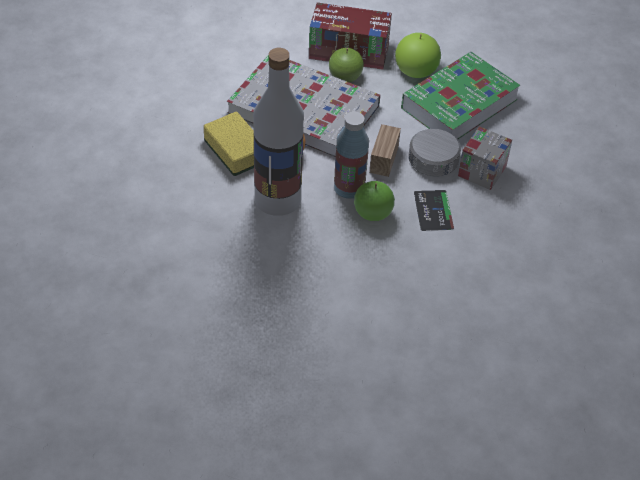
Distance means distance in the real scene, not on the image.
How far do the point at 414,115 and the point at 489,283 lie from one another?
379 millimetres

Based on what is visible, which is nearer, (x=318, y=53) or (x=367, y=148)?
(x=367, y=148)

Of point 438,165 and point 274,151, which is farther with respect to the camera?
point 438,165

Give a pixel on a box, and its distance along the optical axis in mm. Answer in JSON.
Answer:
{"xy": [349, 33], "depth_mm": 2033}

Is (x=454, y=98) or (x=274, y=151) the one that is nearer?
(x=274, y=151)

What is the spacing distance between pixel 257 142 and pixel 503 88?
0.505 metres

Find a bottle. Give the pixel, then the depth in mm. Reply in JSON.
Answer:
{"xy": [278, 141], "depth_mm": 1718}

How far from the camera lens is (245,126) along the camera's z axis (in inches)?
75.66

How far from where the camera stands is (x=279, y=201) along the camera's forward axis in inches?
71.57

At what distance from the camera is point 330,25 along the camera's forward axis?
6.697 ft

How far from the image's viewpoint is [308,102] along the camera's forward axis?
197.9cm

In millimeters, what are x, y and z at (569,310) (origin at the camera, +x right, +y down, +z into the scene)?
(376, 106, 1738)

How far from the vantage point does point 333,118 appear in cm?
195.5

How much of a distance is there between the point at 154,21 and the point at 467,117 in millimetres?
623

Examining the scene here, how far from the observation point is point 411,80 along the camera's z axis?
6.777ft

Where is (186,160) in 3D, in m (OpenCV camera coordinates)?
(-0.222, -0.132, 1.917)

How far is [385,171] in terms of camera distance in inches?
74.81

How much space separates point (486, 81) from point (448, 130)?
0.137m

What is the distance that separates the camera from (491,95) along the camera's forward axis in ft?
6.542
